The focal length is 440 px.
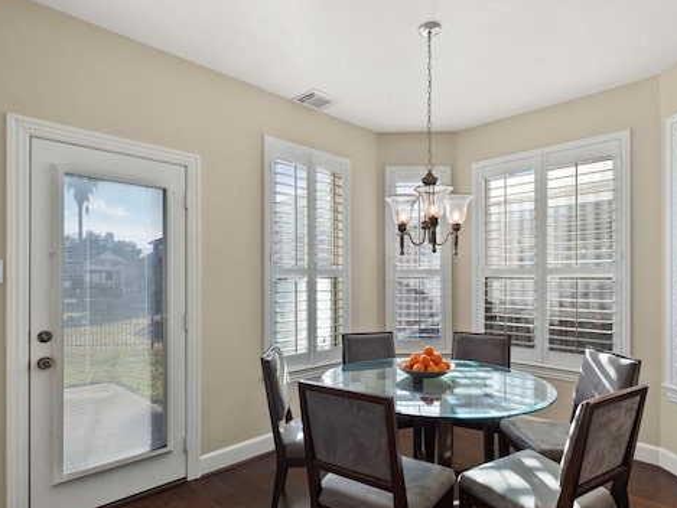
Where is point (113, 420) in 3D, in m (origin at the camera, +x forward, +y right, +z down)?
(2.63, -1.34, 1.00)

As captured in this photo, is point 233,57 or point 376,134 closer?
point 233,57

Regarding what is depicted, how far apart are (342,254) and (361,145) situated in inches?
44.0

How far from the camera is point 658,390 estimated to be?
10.3 ft

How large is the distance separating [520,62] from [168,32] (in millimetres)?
2261

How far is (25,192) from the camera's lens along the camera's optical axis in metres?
2.37

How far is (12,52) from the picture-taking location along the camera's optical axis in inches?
93.7

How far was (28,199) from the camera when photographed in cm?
238

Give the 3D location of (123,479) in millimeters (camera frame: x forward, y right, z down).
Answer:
(2651, -1296, 1368)

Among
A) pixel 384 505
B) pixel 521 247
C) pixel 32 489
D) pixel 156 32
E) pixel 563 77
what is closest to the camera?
pixel 384 505

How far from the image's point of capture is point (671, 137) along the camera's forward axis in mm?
3064

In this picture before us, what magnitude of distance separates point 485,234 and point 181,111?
2801 mm

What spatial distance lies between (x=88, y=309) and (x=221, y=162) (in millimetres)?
1325

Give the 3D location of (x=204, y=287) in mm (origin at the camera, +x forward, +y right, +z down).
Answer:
(3086, -926, 239)

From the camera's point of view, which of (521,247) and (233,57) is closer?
(233,57)

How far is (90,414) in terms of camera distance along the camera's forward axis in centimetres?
254

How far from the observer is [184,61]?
3.06 metres

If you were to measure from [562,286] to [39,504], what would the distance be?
3.84 m

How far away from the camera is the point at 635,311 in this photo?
3257 millimetres

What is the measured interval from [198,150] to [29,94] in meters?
0.97

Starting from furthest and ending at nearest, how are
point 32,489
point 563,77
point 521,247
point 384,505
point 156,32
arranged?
point 521,247
point 563,77
point 156,32
point 32,489
point 384,505

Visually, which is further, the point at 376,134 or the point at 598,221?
the point at 376,134

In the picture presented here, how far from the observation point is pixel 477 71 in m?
3.15
